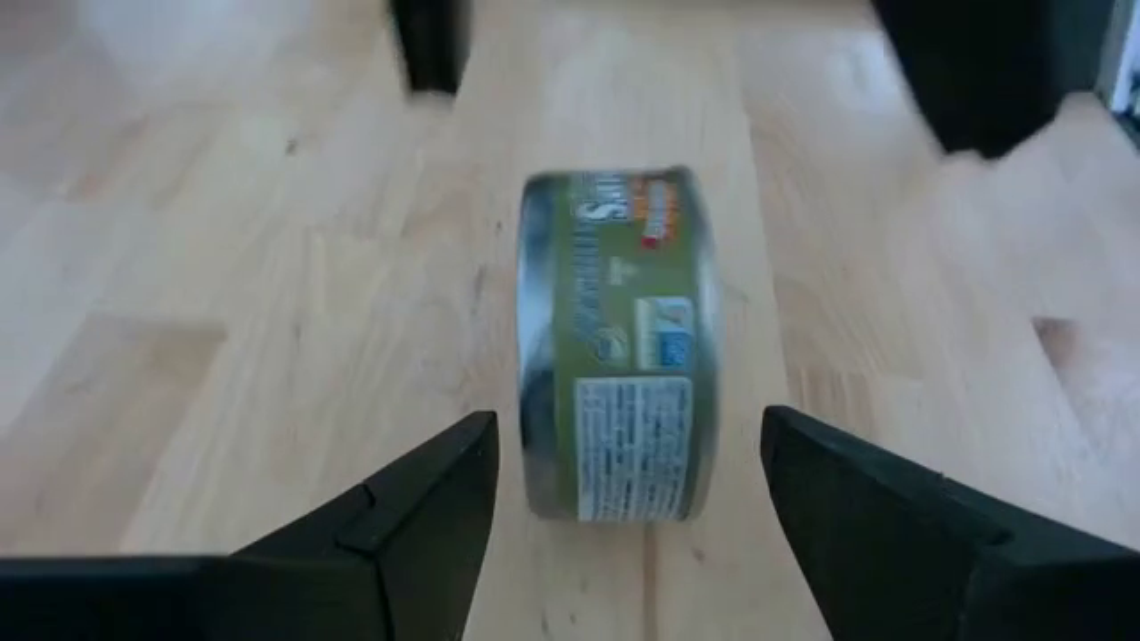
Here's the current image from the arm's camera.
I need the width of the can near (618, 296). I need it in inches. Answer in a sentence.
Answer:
Measured across, the can near (618, 296) comes to 1.5 in.
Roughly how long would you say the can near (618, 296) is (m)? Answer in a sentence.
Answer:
A ruler laid along the can near (618, 296) would read about 0.076 m.
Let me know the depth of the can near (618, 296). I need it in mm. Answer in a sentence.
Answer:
The estimated depth of the can near (618, 296) from the camera is 110 mm.
